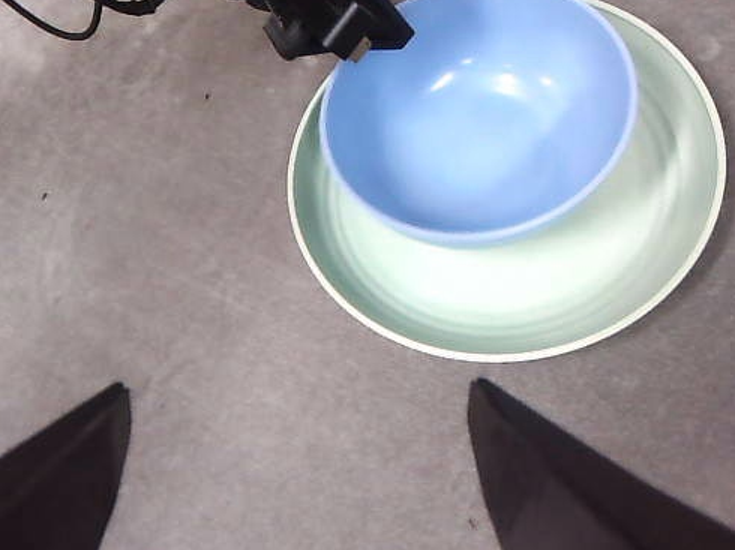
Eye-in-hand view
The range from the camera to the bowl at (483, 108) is 36.3 centimeters.
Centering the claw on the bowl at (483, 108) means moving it 9.9 centimeters to the right and 0.7 centimeters up.
